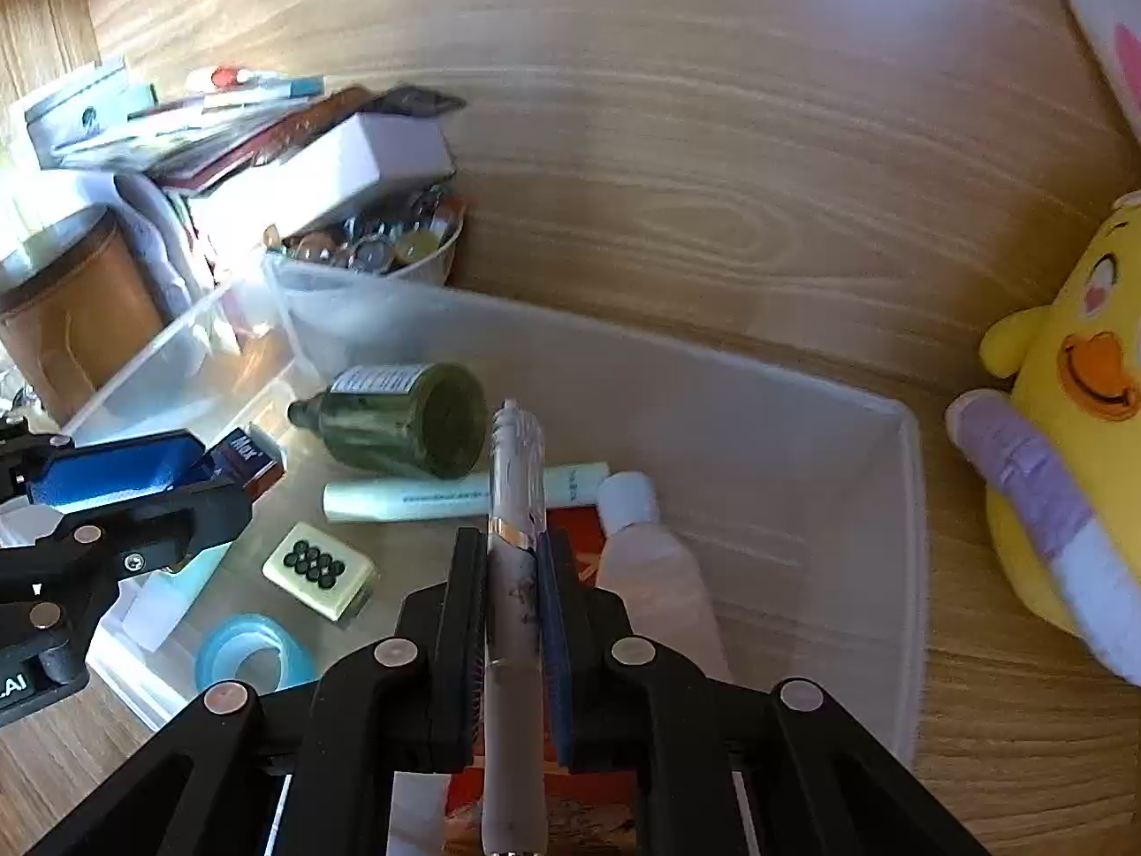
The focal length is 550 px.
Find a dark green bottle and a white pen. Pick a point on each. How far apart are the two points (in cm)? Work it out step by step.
Dark green bottle: at (384, 418), depth ≈ 18.4 cm
White pen: at (512, 817), depth ≈ 7.7 cm
Offset in the image plane ≈ 8.1 cm
Depth offset = 18.4 - 7.7 = 10.7 cm
Straight-line distance = √(offset in the image plane² + depth offset²) = √(8.1² + 10.7²) = 13.4 cm
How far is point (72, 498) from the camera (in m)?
0.121
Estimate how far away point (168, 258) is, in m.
0.239
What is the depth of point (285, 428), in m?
0.239
